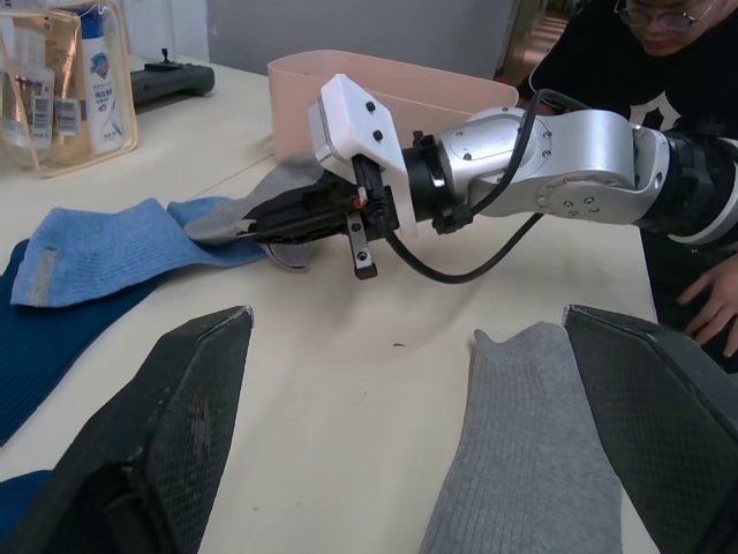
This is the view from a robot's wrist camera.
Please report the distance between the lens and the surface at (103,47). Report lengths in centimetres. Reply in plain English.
The camera depth at the surface at (103,47) is 40.6 cm.
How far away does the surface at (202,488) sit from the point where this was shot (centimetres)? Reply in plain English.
The surface at (202,488) has a depth from the camera of 7.1 cm.
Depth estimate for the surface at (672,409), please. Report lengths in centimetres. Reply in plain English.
The surface at (672,409) lies at roughly 6.6 cm from the camera.
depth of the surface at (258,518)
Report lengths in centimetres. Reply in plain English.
The surface at (258,518) appears at a camera distance of 18.3 cm.
